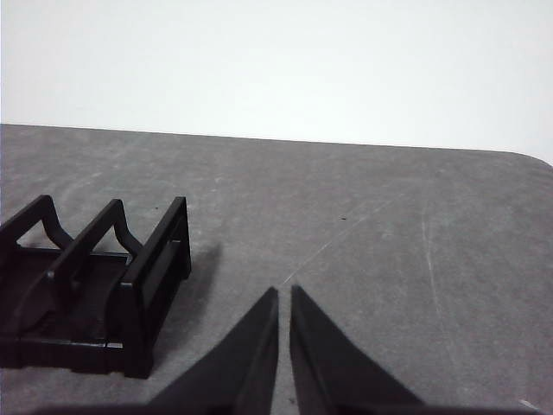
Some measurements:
(1) depth from camera for the spot at pixel column 494, row 207
Give it in cm.
Solution: 51.3 centimetres, roughly.
(2) Which one's nearer, the spot at pixel column 492, row 379 or the spot at pixel column 171, row 182?
Solution: The spot at pixel column 492, row 379 is closest.
(3) Of the two, the spot at pixel column 359, row 60 and the spot at pixel column 408, row 373, which one is farther back?
Solution: The spot at pixel column 359, row 60 lies farther out.
(4) Which object lies further away from the lens, the spot at pixel column 335, row 111 or the spot at pixel column 197, row 237?
Solution: The spot at pixel column 335, row 111 lies farther out.
